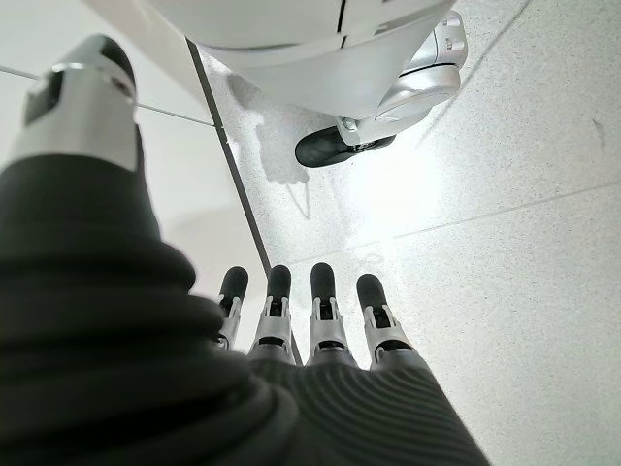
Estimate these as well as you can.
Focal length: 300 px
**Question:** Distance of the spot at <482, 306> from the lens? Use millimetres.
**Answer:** 536 mm

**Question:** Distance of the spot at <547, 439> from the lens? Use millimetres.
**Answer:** 557 mm

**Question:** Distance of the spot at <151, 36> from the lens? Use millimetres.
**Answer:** 380 mm

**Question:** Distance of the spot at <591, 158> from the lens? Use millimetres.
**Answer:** 467 mm

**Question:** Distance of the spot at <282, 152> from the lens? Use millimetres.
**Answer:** 547 mm

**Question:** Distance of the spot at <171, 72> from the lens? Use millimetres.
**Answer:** 400 mm

